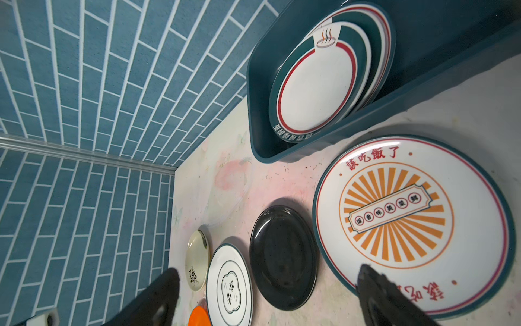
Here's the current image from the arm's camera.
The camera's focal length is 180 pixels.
(1) Poking the matching plate @ column 418, row 219 so it moves toward the image's vertical centre line: right or left side?
Solution: right
(2) Should someone behind the camera, looking the same way, grab the matching plate @ column 418, row 219 with their right or left hand to avoid reaching across their body?
Solution: right
(3) A crop window starts centred on the image; to move it farther from the plastic bin @ column 456, row 36, should it slide left or right?
Solution: left
